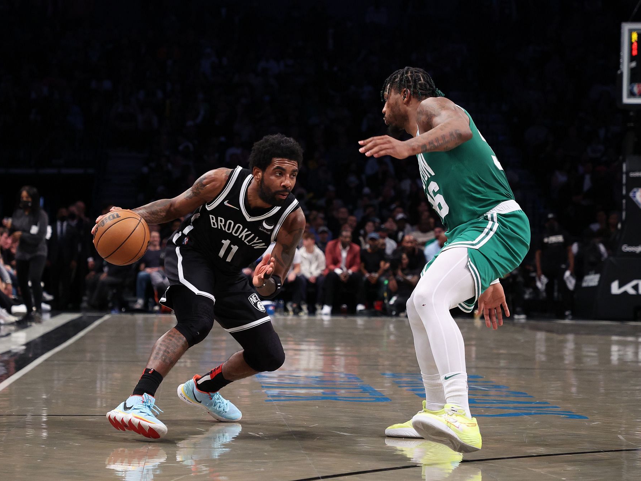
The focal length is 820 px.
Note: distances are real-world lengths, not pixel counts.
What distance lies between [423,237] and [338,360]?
817 centimetres

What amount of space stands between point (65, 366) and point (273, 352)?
9.73 feet

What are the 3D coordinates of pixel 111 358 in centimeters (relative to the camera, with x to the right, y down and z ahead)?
(-188, 106, 744)

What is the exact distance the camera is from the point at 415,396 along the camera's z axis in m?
5.58

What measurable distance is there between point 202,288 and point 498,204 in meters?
1.59

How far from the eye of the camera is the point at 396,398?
17.9 feet

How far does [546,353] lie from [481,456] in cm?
508

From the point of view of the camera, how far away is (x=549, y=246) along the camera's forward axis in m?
14.8

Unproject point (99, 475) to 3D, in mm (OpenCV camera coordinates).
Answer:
(-852, 909, 3189)

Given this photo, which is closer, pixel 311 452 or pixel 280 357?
pixel 311 452

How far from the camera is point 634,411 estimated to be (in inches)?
199

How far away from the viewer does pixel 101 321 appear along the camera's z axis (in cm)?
1197

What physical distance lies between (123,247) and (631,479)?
266 centimetres

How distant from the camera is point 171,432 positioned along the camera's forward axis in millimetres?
4183

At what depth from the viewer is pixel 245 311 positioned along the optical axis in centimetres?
451

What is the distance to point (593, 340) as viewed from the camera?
1008 centimetres

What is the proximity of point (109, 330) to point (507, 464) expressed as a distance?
778cm

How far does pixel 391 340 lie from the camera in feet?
32.0

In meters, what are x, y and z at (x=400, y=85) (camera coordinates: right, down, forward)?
(0.41, -0.79, 4.19)

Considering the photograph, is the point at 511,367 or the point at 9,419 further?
the point at 511,367

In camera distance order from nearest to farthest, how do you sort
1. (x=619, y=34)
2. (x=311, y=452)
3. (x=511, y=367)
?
1. (x=311, y=452)
2. (x=511, y=367)
3. (x=619, y=34)

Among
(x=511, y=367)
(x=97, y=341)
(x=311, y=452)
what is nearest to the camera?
(x=311, y=452)

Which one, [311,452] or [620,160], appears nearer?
[311,452]
